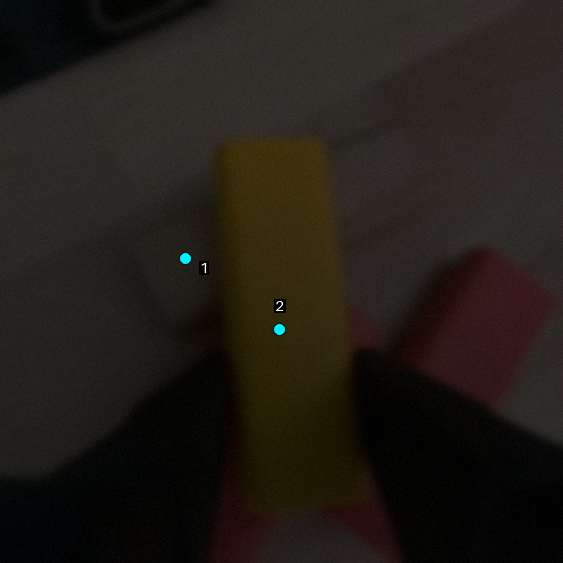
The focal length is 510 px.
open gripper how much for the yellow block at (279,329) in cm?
Just about 2.4 centimetres.
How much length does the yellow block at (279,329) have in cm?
About 7.1 centimetres.
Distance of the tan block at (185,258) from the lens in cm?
Around 11.0 centimetres.
